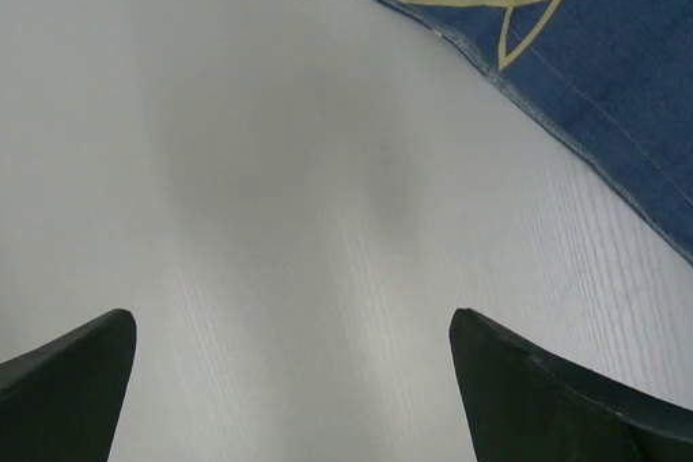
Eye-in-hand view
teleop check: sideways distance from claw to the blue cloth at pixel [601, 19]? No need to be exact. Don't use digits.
Sixteen centimetres right.
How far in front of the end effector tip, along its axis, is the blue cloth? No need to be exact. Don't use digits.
Eighteen centimetres.
